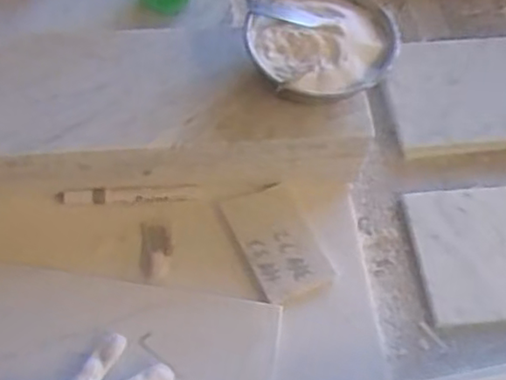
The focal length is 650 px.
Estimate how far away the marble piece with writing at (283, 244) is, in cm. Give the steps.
Edges: (250, 193), (304, 295)
True size ≈ 11.7 cm
Apparent size = sqrt((304 - 250)^2 + (295 - 193)^2) = 115 px
Depth = focal length * true size / apparent size = 650 * 11.7 / 115 = 66.1 cm
